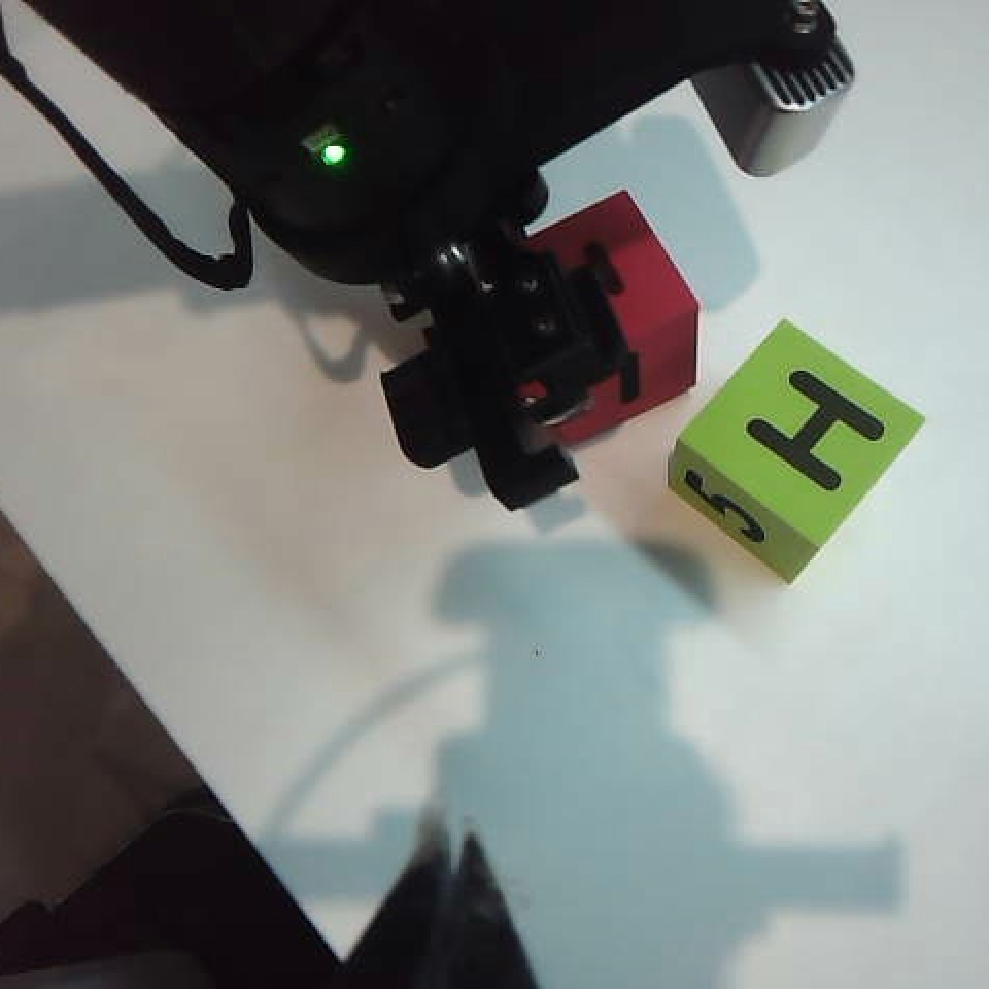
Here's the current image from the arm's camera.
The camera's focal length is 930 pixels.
Suppose the picture is rotated 180 degrees. Which side of the gripper would the green block located at [798, 433] then be on, right or left? Return JSON. Answer: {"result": "left"}
Would pushing the green block located at [798, 433] toward the gripper mean moving it leftward in the camera's view? Return JSON. Answer: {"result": "yes"}
